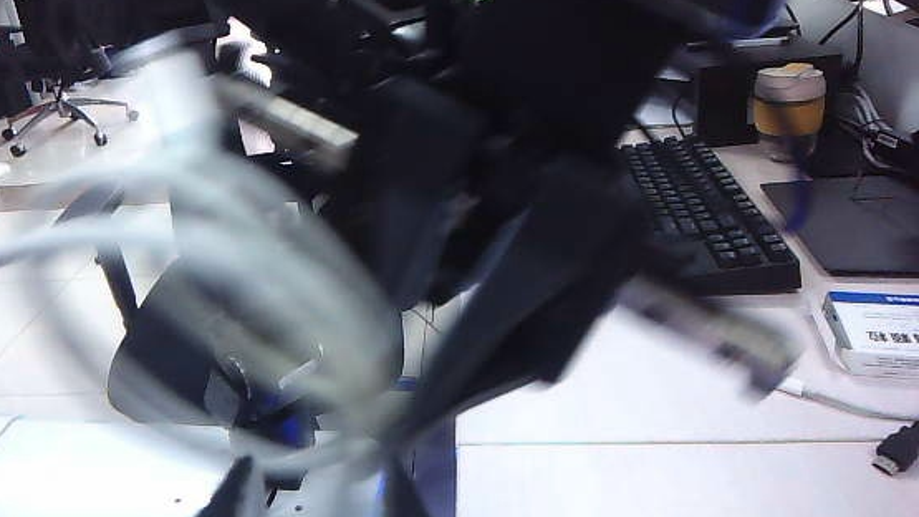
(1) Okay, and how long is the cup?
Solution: 0.133 metres
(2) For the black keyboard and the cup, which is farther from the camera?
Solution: the cup
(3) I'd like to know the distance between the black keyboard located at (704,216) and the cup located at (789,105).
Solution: 0.282 metres
